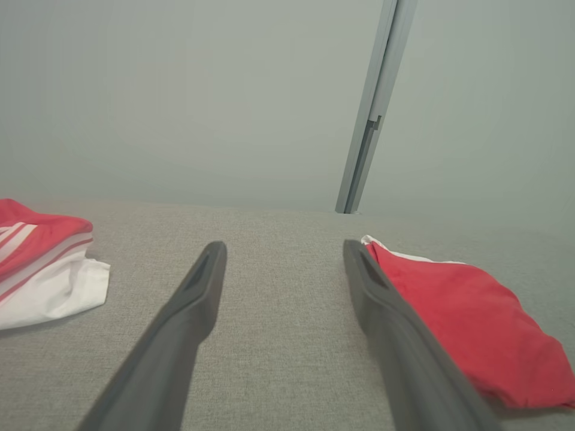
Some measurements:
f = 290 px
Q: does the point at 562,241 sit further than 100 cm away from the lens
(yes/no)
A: no
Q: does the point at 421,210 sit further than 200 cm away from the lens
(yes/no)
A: no
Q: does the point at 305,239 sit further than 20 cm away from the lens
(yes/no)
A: yes
